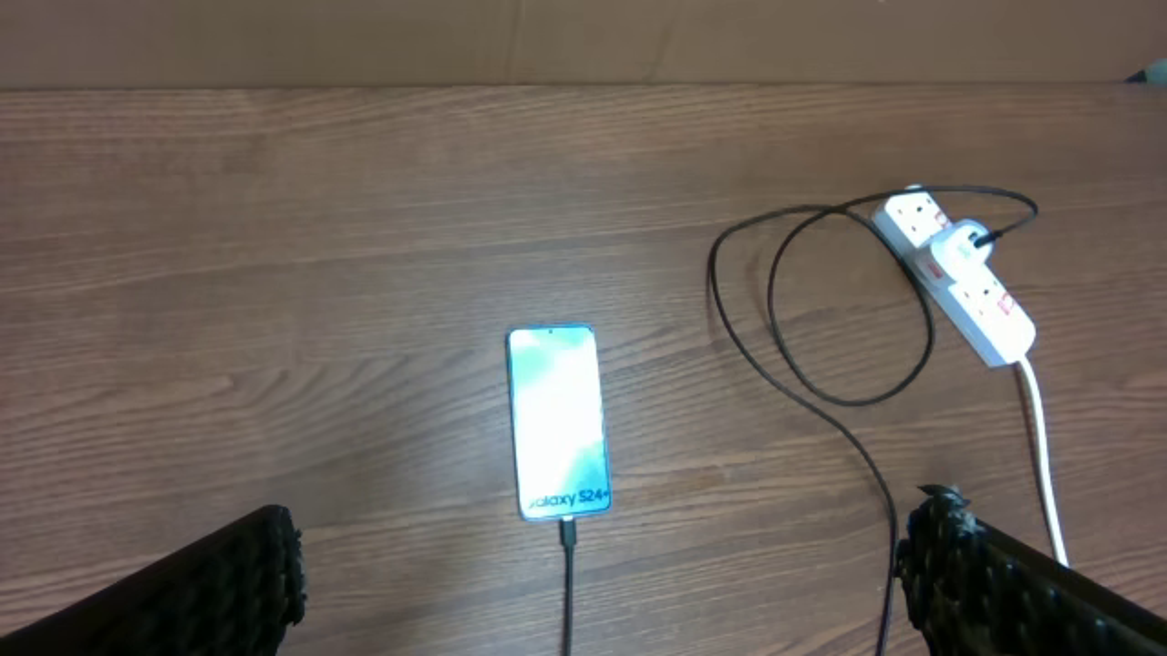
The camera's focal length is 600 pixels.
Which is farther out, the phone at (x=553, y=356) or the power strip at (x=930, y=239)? The power strip
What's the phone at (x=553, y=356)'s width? About 7.7 centimetres
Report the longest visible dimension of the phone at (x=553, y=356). About 15.6 centimetres
